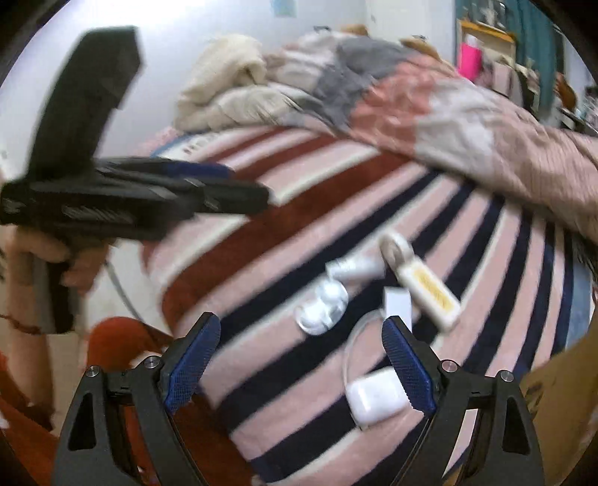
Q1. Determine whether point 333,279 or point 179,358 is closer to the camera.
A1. Point 179,358.

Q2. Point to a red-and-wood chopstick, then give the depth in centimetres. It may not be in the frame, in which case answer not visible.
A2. not visible

